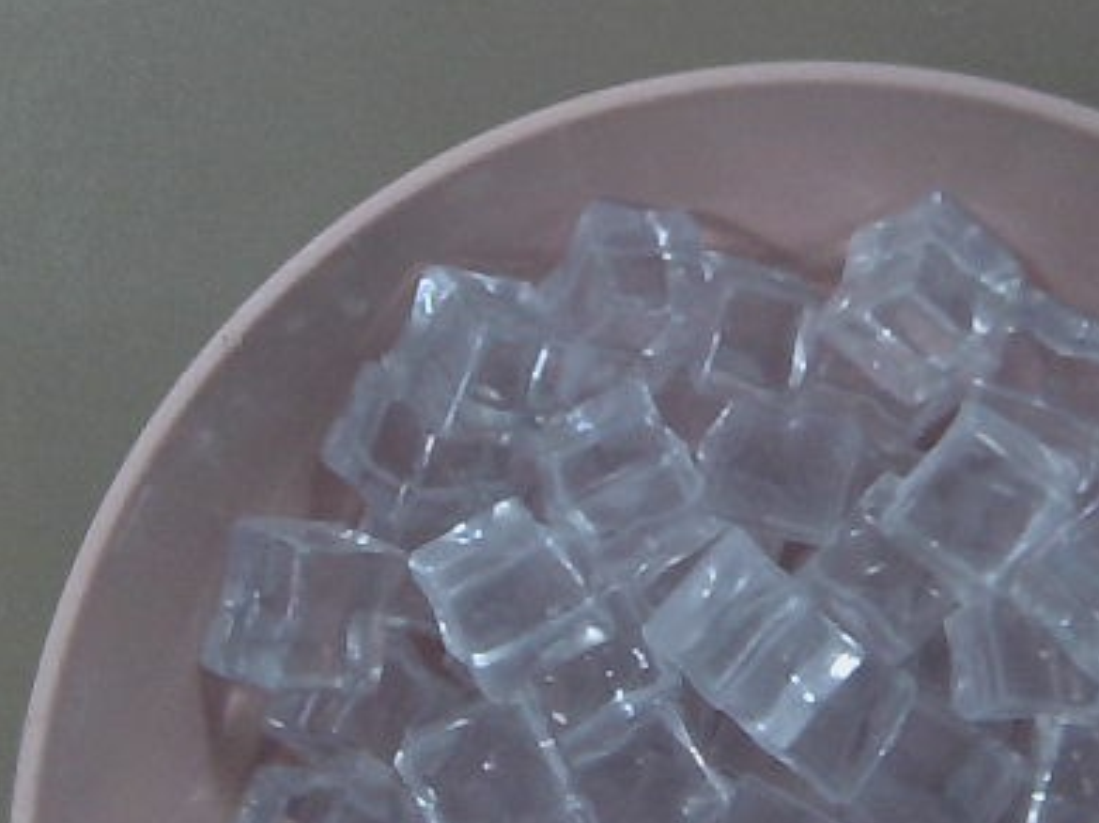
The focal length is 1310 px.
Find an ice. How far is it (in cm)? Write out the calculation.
Position in the image: (308, 596)
Opposite edges: (286, 688), (326, 526)
Span in pixels = √((326 − 286)² + (688 − 526)²) = 167 px
True span ≈ 2.5 cm
Depth = focal length × true span ÷ span in pixels = 1310 × 2.5 ÷ 167 = 19.6 cm
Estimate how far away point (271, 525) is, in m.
0.200
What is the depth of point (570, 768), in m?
0.202
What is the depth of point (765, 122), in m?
0.192
